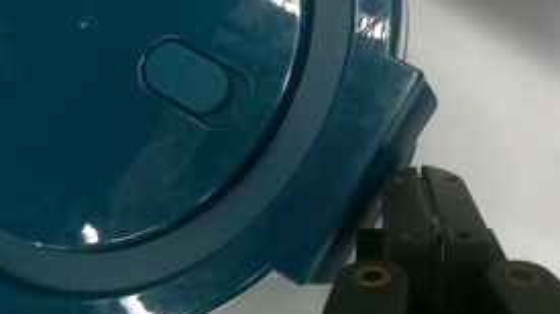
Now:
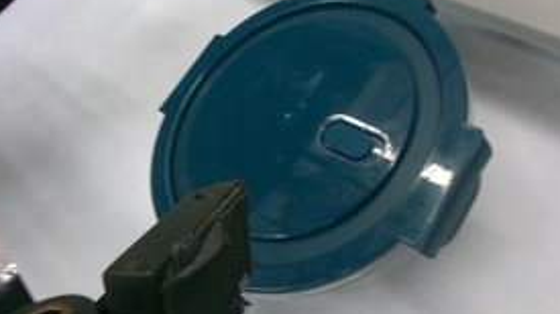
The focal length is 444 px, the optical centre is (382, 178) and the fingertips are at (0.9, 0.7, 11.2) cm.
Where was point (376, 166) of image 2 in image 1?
[236, 129]
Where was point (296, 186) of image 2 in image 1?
[105, 158]
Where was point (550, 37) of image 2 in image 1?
out of view
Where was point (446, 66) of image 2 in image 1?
out of view
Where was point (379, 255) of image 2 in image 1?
[244, 288]
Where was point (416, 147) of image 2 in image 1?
[307, 97]
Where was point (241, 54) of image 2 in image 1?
out of view
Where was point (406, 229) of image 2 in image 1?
[284, 253]
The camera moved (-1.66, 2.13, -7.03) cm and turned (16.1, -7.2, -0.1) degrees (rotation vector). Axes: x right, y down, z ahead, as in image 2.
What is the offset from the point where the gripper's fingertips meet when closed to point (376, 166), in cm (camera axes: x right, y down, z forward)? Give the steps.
Match in image 1: (236, 129)
Lens distortion: small
Corrected for the turn = (236, 129) rotated by (-16.1, 7.2, 0.1) degrees = (295, 254)
Shift in y = 254 - 166 = 88 px
Pixels from centre = 254 - 178 = 76 px
Depth = (focal length · move down - pixels from centre · move ahead) / shift = (444 · 2.13 - 76 · (-7.03)) / 88 = (945.72 - (-534.28)) / 88 = 1480 / 88 = 16.8 cm
Right of the camera = (x - centre x) · depth / focal length = (376 - 382) · 16.8 / 444 = -0.2 cm
Down from the camera = (y - centre y) · depth / focal length = (166 - 178) · 16.8 / 444 = -0.5 cm
Offset = (right, down, depth) - fingertips = (-0.2, -0.5, 16.8) - (0.9, 0.7, 11.2) = (-1.1, -1.2, 5.6) cm
Is that point where the fingertips would close? no
